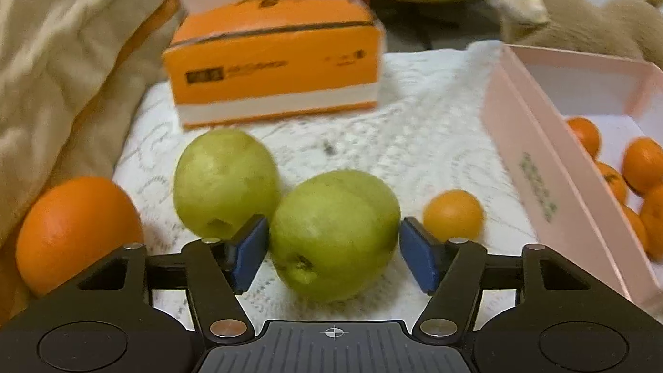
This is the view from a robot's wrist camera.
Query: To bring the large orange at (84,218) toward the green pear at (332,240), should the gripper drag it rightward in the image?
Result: yes
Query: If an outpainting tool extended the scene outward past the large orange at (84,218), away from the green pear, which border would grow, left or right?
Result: left
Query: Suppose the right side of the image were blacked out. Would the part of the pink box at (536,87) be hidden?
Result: yes
